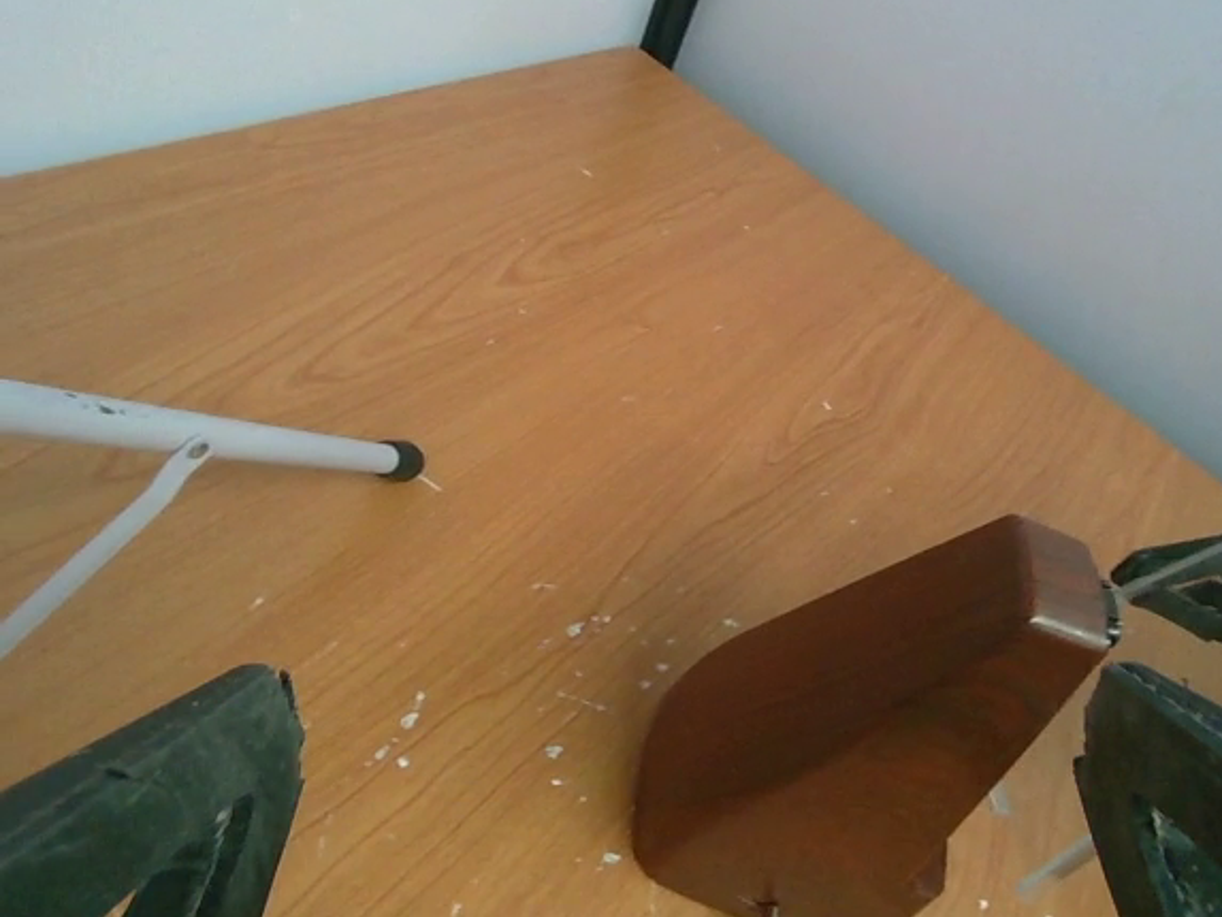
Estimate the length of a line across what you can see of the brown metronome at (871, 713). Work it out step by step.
Real size ~ 9.7 cm
Opposite edges: (752, 631), (985, 792)
Size in the image = sqrt((985 - 752)**2 + (792 - 631)**2) = 283 px
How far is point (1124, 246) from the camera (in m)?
0.660
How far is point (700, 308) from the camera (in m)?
0.568
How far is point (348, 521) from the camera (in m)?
0.378
